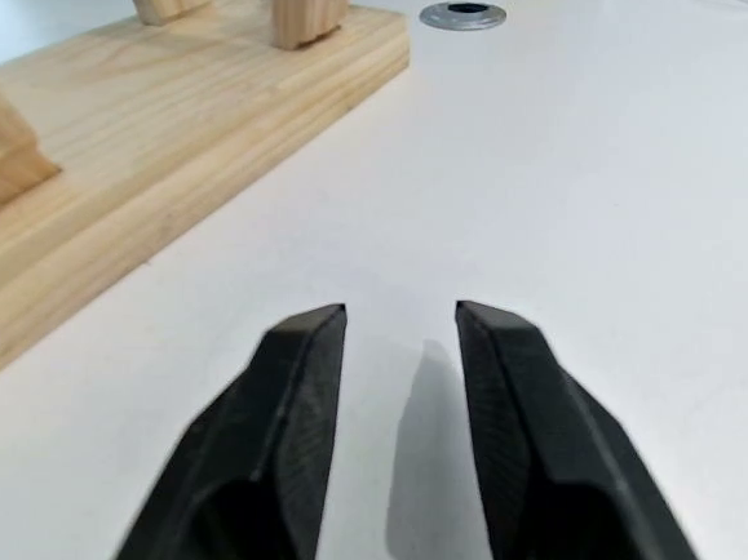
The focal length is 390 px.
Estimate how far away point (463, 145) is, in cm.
17.0
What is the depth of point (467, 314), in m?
0.092
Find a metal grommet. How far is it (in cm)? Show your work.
Location: (465, 16)
Endpoints: (420, 14), (505, 18)
Apparent span = √((505 − 420)² + (18 − 14)²) = 85 px
True span ≈ 5.9 cm
Distance = focal length × true span ÷ apparent span = 390 × 5.9 ÷ 85 = 27.1 cm
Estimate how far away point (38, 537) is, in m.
0.080
